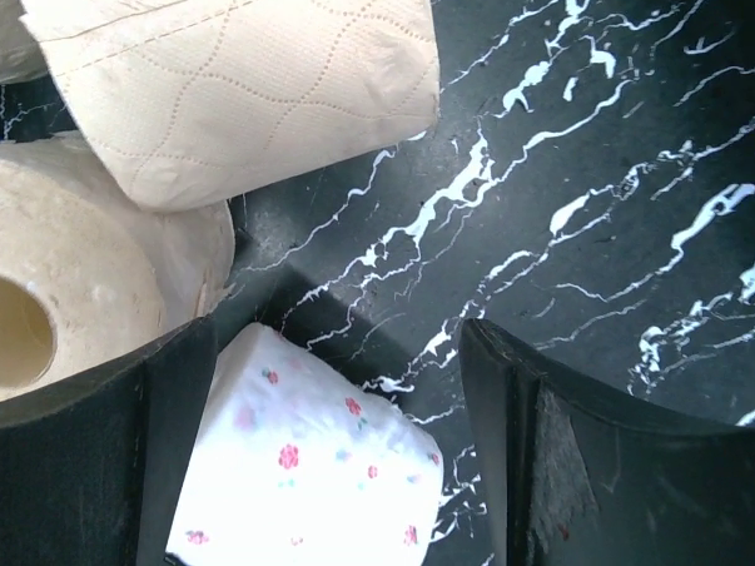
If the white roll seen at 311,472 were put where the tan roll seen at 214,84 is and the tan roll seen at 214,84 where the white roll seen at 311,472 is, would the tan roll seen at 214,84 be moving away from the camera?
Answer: Yes
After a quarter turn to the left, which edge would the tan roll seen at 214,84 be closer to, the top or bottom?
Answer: Bottom
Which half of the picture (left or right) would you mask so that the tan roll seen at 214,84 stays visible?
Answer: Right
